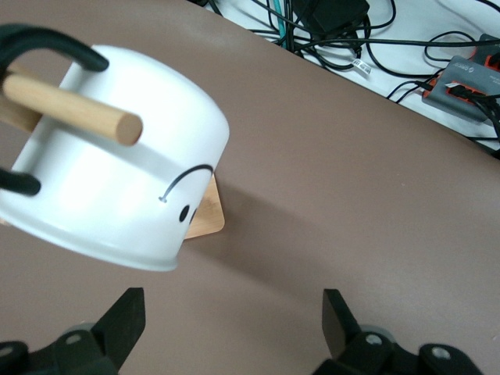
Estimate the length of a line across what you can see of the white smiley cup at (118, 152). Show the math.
Actual span ≈ 8.7 cm
Opposite edges: (78, 251), (156, 61)
Span in pixels = sqrt((156 - 78)^2 + (251 - 61)^2) = 205 px
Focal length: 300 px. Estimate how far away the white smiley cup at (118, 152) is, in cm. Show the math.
Distance from the camera = focal length * actual span / span in pixels = 300 * 8.7 / 205 = 12.7 cm
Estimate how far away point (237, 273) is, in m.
0.40
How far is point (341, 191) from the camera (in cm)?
42.5
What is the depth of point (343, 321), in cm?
11.8
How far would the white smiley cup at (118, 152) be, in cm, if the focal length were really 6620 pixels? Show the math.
Distance from the camera = focal length * actual span / span in pixels = 6620 * 8.7 / 205 = 280.9 cm
